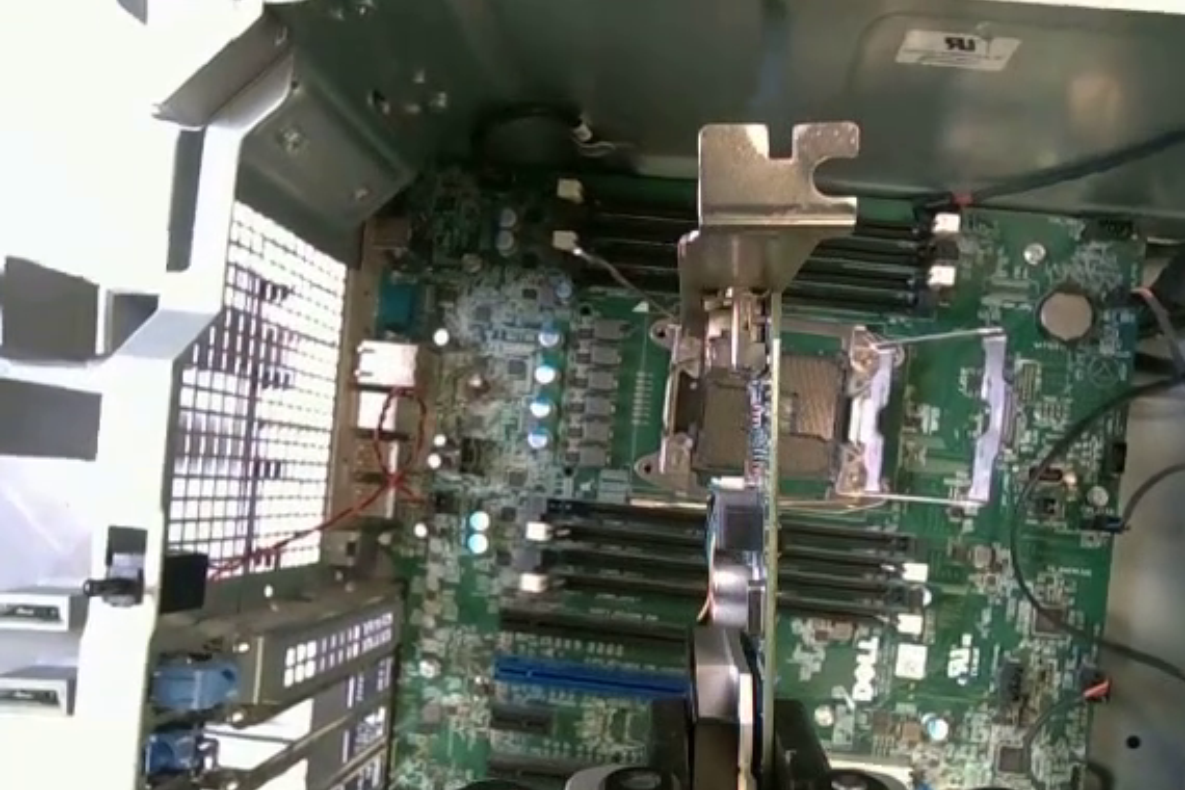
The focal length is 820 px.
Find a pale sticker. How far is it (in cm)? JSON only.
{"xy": [963, 50], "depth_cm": 22.1}
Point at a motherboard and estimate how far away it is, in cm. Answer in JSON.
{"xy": [543, 653], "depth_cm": 33.9}
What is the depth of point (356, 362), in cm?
31.1
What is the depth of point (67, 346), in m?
0.35
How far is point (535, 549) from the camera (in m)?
0.32
